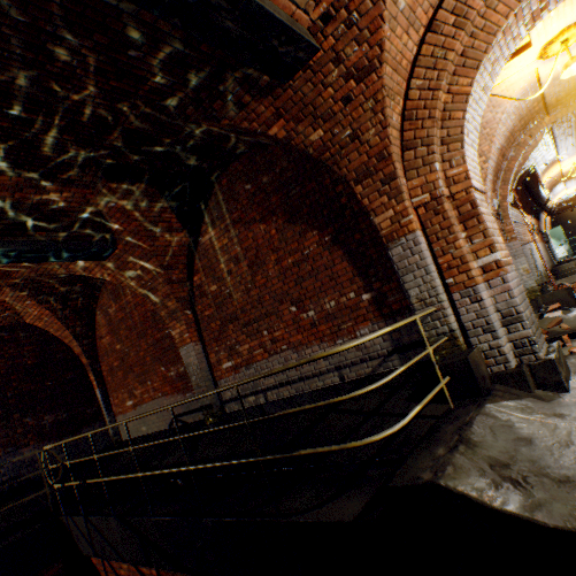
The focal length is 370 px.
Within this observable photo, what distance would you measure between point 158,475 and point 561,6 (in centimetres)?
968

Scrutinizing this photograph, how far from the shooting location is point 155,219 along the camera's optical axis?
6.74 m

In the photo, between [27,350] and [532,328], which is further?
[27,350]

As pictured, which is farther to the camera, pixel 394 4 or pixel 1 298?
pixel 1 298

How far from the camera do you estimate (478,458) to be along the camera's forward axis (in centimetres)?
258

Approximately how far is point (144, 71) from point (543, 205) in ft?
50.3

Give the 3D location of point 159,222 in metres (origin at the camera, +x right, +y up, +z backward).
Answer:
(-2.28, 1.16, -6.83)

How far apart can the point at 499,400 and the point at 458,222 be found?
6.81ft

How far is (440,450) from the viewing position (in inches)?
110

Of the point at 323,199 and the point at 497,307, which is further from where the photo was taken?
the point at 323,199

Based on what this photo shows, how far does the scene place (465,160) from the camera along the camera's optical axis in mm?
4181

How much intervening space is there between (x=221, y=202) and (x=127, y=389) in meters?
5.95

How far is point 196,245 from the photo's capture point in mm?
7401

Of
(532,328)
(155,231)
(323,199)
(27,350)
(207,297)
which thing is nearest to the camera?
(532,328)

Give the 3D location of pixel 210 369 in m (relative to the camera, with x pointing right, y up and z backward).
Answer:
(-1.54, -1.67, -7.52)

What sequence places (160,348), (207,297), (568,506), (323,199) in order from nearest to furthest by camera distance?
1. (568,506)
2. (323,199)
3. (207,297)
4. (160,348)

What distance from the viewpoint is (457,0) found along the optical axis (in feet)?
13.0

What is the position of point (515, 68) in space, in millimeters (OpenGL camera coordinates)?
(3816, 3664, -6060)

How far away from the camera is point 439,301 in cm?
428

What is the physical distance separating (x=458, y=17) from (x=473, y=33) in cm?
23

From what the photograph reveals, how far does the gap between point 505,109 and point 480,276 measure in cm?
495

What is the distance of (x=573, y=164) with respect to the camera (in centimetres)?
1409

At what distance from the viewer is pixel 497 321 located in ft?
13.4
